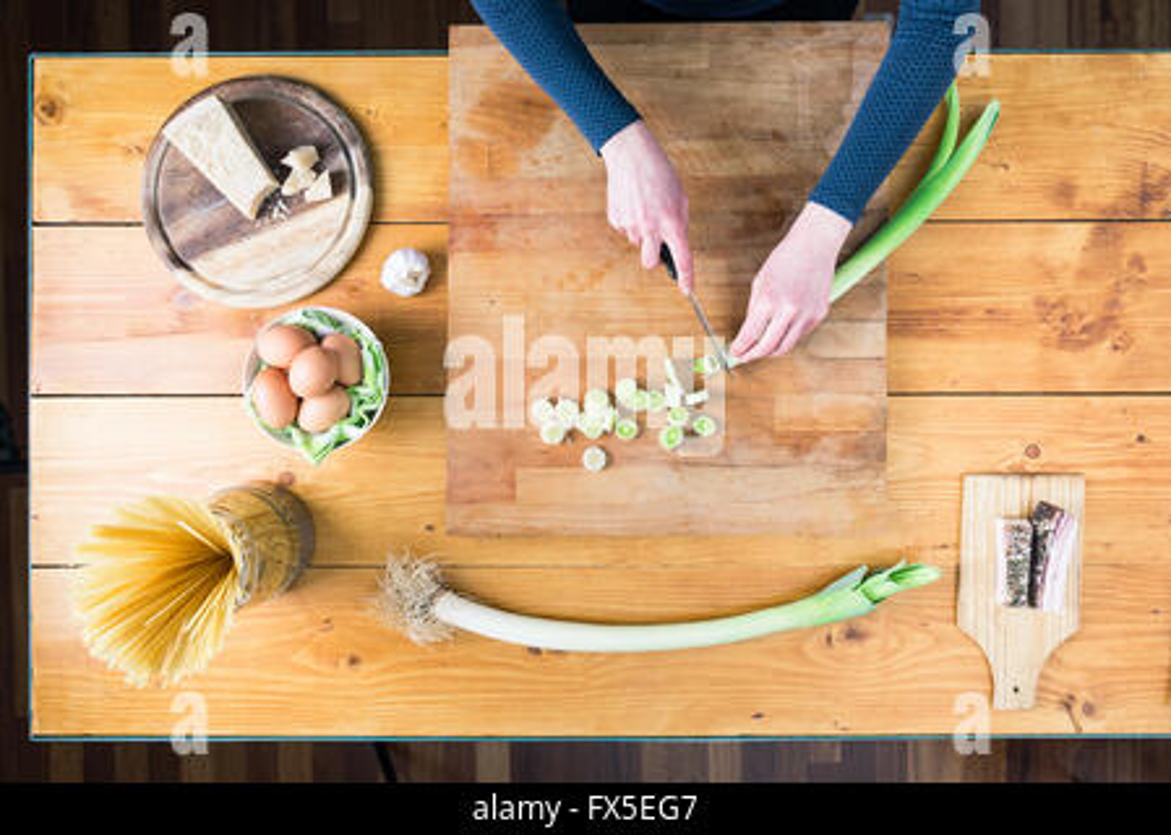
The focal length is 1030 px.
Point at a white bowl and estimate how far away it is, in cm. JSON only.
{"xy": [256, 369], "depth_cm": 101.1}
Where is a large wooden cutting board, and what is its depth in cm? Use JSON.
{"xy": [603, 290], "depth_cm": 104.8}
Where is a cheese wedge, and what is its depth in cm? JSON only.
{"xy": [222, 155], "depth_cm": 106.0}
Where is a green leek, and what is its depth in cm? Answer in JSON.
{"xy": [457, 611], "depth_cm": 107.8}
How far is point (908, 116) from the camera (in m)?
0.935
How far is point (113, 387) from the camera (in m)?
1.106
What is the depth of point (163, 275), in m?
1.102
